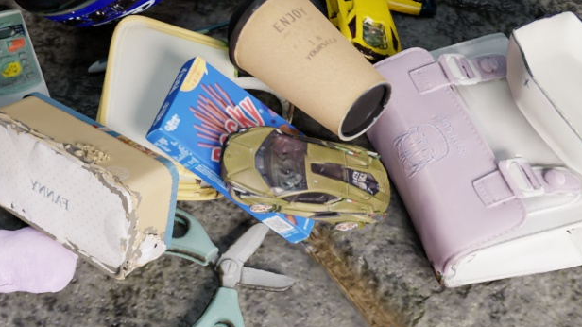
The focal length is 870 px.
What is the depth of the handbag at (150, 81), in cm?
77.5
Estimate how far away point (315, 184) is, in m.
0.678
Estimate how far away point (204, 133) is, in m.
0.707
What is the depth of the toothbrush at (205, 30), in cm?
85.0
